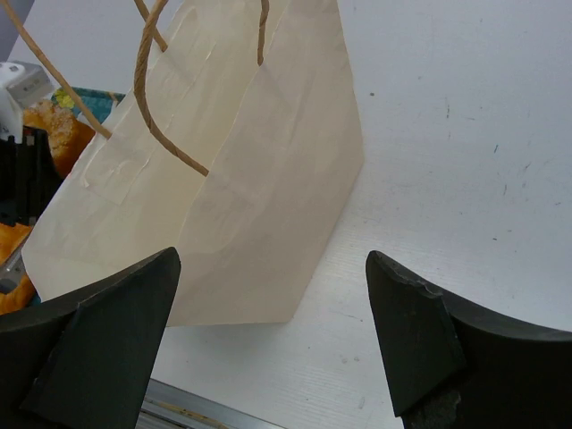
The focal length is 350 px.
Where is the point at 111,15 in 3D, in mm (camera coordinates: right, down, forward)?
(-335, -391, 662)

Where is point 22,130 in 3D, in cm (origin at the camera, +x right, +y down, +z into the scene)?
(-25.1, -8.6, 33.0)

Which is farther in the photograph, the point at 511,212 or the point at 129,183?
the point at 511,212

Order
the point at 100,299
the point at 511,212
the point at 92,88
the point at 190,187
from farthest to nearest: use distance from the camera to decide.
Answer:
1. the point at 92,88
2. the point at 511,212
3. the point at 190,187
4. the point at 100,299

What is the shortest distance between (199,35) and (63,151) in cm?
36.1

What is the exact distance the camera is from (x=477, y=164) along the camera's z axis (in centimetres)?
47.6

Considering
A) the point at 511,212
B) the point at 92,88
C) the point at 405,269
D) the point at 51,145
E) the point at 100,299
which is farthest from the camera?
the point at 92,88

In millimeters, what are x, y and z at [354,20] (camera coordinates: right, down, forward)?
(110, -323, 562)

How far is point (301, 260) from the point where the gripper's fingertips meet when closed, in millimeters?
261

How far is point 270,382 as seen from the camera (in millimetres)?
458

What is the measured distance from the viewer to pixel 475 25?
522 millimetres

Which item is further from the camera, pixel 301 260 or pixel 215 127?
pixel 301 260

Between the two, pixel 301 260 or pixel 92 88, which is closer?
pixel 301 260

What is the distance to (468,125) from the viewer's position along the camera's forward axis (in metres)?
0.490

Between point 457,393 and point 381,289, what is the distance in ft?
0.194

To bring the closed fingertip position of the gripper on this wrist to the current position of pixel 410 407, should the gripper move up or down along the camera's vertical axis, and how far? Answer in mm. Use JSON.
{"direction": "down", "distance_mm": 37}

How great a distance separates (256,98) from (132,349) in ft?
0.529

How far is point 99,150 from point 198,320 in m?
0.133

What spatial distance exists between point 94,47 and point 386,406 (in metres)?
0.768

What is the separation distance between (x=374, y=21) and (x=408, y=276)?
0.564 m

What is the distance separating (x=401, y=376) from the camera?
10.7 centimetres

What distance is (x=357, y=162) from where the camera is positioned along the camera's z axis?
469mm

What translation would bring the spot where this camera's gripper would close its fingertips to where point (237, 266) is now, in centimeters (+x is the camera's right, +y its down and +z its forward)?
(-3.0, 1.8, 11.0)

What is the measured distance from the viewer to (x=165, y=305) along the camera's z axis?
0.135 meters

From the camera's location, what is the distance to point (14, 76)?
31.7 cm

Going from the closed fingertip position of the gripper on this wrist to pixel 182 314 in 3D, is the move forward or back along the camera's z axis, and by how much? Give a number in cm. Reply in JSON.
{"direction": "forward", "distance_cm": 6.4}

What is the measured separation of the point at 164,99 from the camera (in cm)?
26.3
